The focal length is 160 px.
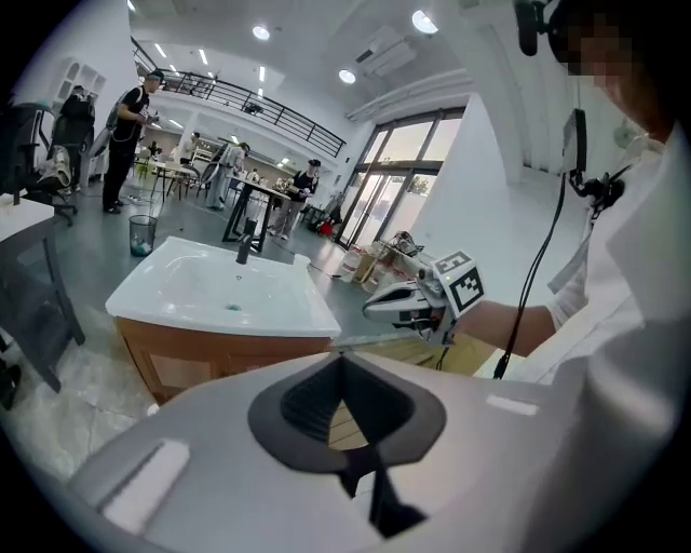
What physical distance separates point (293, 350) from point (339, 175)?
603.1 cm

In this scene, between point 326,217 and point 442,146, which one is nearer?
point 442,146

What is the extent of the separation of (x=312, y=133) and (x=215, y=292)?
6104mm

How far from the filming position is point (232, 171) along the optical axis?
2.269 m

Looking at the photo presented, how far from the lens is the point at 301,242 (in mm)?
3248

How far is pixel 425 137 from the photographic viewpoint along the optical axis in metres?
3.001

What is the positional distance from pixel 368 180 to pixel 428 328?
5197 mm

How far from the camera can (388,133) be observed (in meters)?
4.091

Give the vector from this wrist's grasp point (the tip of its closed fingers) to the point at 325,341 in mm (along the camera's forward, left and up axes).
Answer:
(374, 65, -160)

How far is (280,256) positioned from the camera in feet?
7.049

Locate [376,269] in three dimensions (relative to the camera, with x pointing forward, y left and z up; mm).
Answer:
(2577, -520, 69)

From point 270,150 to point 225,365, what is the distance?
589.2cm

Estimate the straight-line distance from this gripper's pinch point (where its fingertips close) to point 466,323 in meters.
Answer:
0.232

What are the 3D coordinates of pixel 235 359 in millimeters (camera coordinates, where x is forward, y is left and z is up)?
(359, 288, -229)

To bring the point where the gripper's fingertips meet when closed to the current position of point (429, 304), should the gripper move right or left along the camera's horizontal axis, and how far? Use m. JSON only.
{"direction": "right", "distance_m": 0.122}

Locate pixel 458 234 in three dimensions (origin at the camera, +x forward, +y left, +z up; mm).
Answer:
(2062, -1673, 569)

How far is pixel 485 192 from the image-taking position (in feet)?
5.855

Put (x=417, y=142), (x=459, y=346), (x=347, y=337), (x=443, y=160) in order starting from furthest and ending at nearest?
(x=417, y=142) → (x=443, y=160) → (x=459, y=346) → (x=347, y=337)

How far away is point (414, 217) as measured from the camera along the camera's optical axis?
3.112 metres

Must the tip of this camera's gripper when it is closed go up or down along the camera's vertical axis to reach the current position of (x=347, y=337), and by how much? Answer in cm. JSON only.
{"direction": "down", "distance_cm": 48.0}

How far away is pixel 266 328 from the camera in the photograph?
369mm

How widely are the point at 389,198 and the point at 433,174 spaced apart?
3.933 feet

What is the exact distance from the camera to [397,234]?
7.017ft

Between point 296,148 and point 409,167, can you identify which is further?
point 296,148

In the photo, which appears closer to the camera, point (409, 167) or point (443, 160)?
point (443, 160)

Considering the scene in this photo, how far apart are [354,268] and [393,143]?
4.259m

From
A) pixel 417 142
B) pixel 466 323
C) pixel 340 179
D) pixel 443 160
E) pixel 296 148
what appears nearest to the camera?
pixel 466 323
